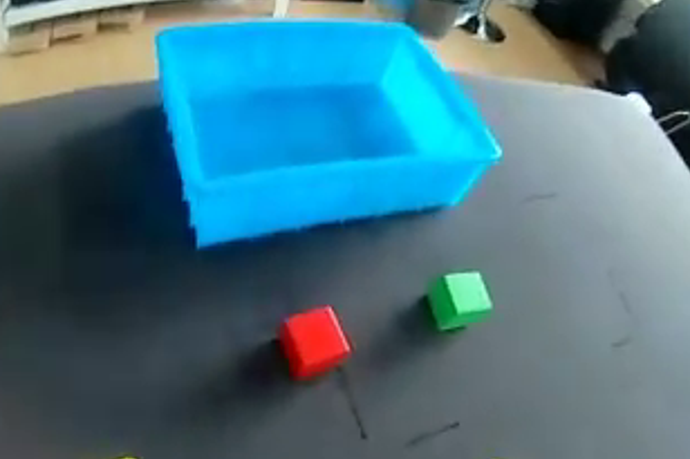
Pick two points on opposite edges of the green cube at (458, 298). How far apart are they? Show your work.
Physical span ≈ 4.3 cm
Edge pixels: (430, 308), (488, 289)
Apparent span = √((488 − 430)² + (308 − 289)²) = 61 px
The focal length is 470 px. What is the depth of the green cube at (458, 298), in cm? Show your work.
Distance = focal length × physical span ÷ apparent span = 470 × 4.3 ÷ 61 = 33.1 cm
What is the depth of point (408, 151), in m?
0.393
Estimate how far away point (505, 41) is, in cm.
194.2
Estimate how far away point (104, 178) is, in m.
0.319
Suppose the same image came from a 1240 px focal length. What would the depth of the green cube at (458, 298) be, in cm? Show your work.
Distance = focal length × physical span ÷ apparent span = 1240 × 4.3 ÷ 61 = 87.4 cm
